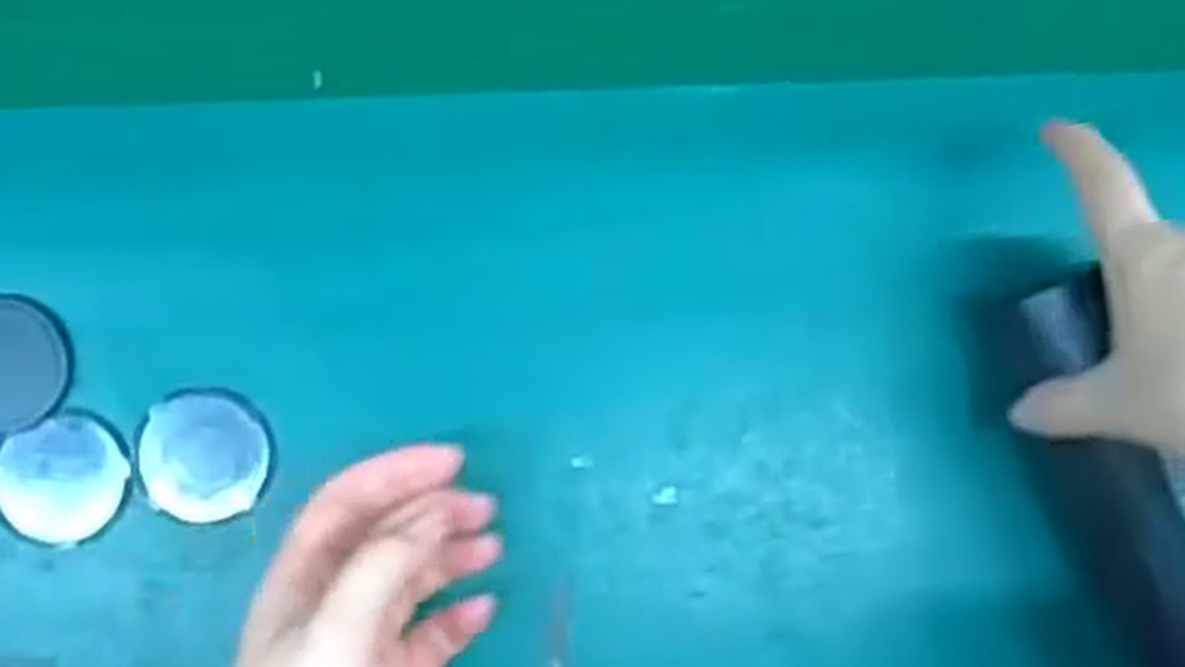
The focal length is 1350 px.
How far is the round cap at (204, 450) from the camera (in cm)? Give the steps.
Opposite edges: (135, 457), (274, 457)
Physical span ~ 5.2 cm
Span in pixels = 274 - 135 = 139 px
Depth = focal length * physical span / span in pixels = 1350 * 5.2 / 139 = 50.5 cm
